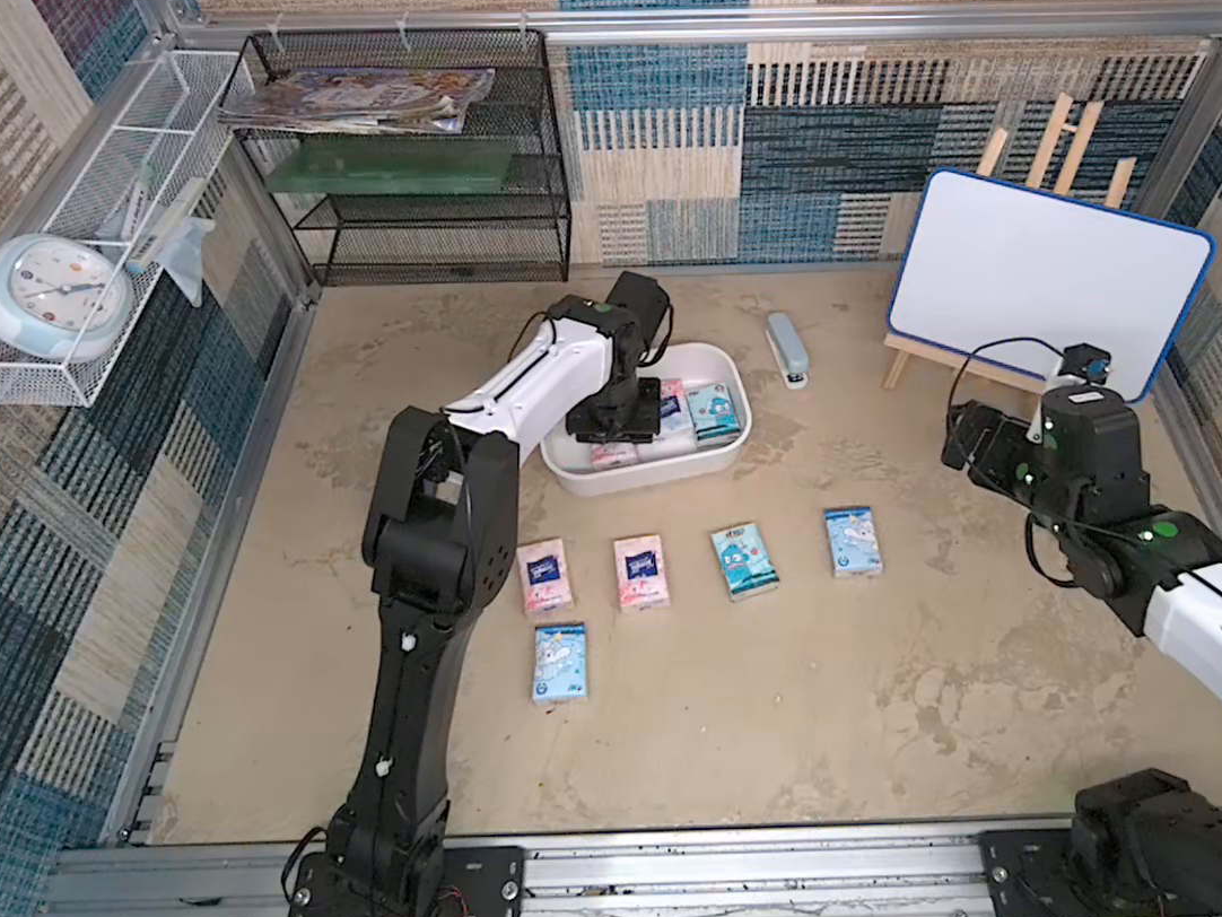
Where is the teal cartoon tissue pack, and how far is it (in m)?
(745, 566), 0.916 m
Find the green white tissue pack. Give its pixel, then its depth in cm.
(713, 408), 104.2 cm
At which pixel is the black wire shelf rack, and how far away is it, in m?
(520, 235), 1.214 m
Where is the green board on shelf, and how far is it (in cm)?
(317, 164), 100.5 cm
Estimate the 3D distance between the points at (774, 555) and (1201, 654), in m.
0.47
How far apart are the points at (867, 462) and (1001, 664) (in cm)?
26.6
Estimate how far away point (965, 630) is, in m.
0.90
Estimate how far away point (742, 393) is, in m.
1.01
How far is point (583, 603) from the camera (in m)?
0.92
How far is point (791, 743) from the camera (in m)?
0.83
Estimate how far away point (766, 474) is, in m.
1.03
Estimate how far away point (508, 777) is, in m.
0.82
